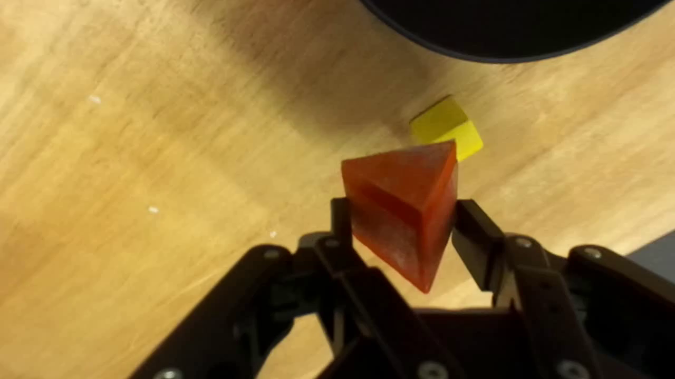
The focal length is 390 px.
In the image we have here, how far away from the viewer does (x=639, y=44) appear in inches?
8.45

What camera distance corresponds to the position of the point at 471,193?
262 mm

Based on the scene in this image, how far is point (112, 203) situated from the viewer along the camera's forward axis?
23.6 cm

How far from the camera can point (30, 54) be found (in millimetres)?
185

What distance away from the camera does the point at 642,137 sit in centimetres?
25.0

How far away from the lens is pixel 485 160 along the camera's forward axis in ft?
0.813

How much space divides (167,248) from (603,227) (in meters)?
0.317

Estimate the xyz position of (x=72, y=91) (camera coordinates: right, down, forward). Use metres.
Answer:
(-0.136, -0.051, 0.197)

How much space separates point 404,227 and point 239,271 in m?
0.060

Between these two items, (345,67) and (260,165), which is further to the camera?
(260,165)

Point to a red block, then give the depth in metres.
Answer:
[393,202], 0.136 metres

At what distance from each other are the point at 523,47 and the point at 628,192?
19.5 centimetres

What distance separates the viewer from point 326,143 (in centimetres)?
22.9

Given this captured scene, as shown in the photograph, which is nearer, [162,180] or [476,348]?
[476,348]

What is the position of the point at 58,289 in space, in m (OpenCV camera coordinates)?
(-0.197, 0.069, 0.272)

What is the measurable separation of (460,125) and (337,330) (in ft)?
0.472

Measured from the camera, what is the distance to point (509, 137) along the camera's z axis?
9.43 inches

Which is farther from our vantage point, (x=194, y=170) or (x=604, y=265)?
(x=194, y=170)
